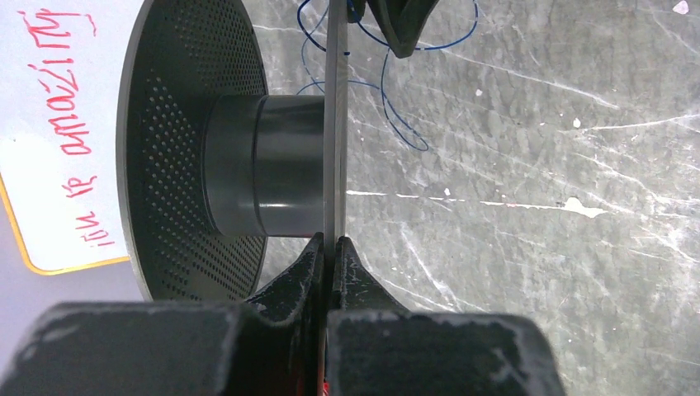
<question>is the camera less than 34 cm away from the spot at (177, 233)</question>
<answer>yep</answer>
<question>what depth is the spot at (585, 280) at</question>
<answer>roughly 36.3 cm</answer>
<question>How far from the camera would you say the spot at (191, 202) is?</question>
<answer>roughly 15.4 cm</answer>
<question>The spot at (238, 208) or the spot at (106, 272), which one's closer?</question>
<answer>the spot at (238, 208)</answer>
